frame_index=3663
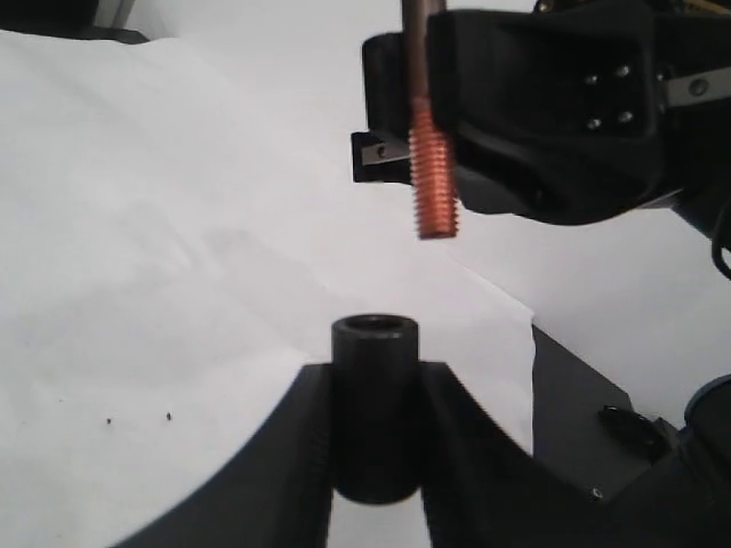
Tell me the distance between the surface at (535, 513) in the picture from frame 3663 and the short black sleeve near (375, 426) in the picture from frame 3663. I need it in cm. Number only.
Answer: 4.1
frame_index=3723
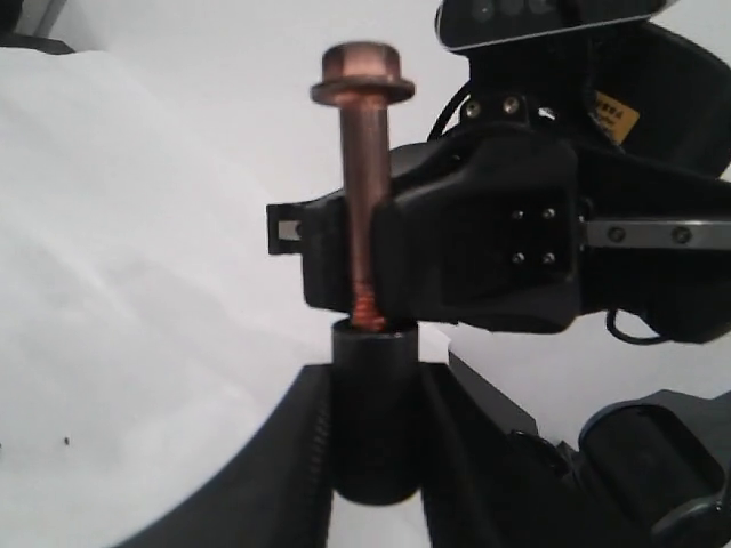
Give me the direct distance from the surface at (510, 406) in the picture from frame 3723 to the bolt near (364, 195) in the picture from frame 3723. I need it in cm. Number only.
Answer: 64.9
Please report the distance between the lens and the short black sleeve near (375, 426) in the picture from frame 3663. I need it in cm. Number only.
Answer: 10.2
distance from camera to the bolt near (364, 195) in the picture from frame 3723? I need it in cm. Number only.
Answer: 10.6
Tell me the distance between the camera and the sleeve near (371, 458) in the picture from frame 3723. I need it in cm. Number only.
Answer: 10.2
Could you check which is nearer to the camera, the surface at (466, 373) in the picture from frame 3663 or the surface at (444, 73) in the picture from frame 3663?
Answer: surface at (444, 73) in the picture from frame 3663
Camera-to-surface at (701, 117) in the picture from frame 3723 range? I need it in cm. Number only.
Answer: 15.7
